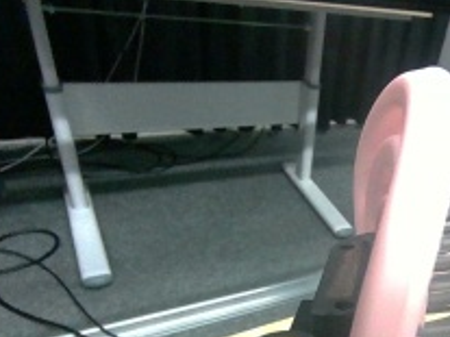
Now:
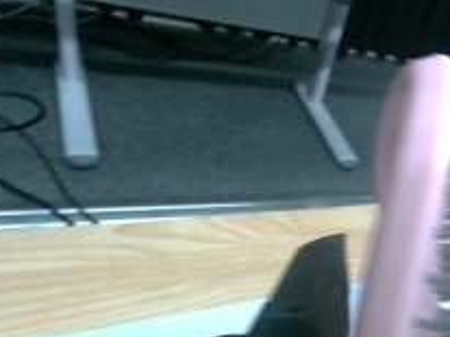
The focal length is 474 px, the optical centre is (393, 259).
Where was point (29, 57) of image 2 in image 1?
[41, 193]
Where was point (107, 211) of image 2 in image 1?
[125, 324]
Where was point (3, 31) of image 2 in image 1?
[16, 175]
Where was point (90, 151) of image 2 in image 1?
[103, 270]
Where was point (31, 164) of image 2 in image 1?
[52, 292]
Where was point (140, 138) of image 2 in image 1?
[147, 247]
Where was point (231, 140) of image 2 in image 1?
[231, 232]
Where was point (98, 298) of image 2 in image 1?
out of view
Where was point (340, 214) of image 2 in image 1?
hidden
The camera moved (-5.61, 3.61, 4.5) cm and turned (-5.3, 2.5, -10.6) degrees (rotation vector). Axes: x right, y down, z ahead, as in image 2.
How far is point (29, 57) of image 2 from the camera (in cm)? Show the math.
In image 1: (41, 193)
Lens distortion: too large to triangulate
Depth ≈ 135.3 cm
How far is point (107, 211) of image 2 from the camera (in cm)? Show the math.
In image 1: (125, 324)
Lens distortion: small
Corrected for the turn = (125, 324) rotated by (5.3, -2.5, 10.6) degrees = (95, 228)
Shift in y = 228 - 211 = 17 px
Pixels from centre = 228 - 259 = -31 px
Depth = (focal length * move down - pixels from centre * move ahead) / shift = (474 * 3.61 - (-31) * 4.5) / 17 = (1711.14 - (-139.5)) / 17 = 1850.64 / 17 = 108.9 cm
